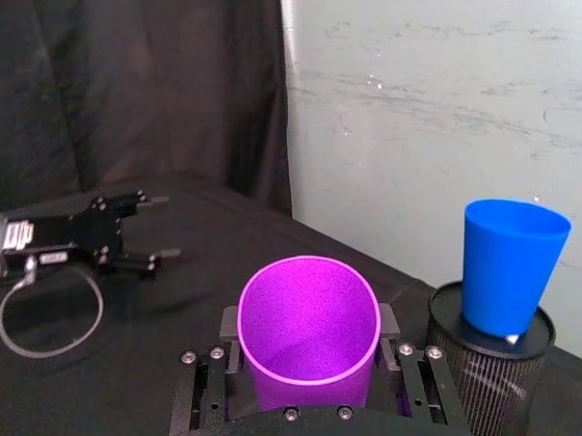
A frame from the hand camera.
The blue cup located at (x=514, y=239) length (centimeters)? About 9.5 cm, I think.
